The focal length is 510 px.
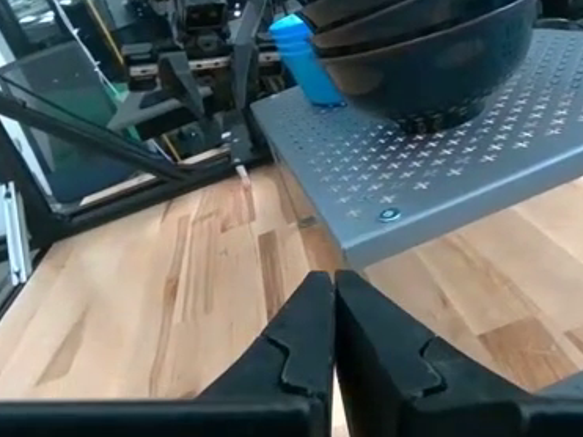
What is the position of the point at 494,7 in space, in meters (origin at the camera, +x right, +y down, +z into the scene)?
(0.089, -0.093, 0.222)

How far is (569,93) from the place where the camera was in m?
0.259

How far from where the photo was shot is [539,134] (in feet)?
0.751

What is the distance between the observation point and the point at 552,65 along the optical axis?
30.4cm

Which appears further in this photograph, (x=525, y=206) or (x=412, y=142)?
(x=525, y=206)

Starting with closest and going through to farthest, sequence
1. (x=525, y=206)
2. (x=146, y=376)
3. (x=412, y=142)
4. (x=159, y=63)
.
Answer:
(x=412, y=142)
(x=146, y=376)
(x=525, y=206)
(x=159, y=63)

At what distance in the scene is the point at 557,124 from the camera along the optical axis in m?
0.231

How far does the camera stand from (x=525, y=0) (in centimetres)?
22.9

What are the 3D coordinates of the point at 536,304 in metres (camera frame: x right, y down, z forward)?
(0.158, 0.055, 0.333)

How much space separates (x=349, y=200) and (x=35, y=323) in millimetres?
457

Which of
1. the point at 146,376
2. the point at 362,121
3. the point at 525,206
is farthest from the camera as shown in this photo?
the point at 525,206

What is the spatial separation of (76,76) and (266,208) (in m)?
2.662

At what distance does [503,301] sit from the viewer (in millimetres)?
346

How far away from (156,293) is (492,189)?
39.2 cm

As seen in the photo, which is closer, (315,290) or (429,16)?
(315,290)

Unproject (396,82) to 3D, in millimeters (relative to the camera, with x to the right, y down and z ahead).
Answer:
(50, -65, 243)

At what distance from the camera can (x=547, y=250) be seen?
14.82 inches

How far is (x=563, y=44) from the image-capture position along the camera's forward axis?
33.3 centimetres

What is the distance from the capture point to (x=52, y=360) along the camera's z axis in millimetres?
468

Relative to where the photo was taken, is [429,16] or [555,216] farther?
[555,216]

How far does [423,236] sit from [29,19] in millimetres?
3868

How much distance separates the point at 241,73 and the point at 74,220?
15.02 inches
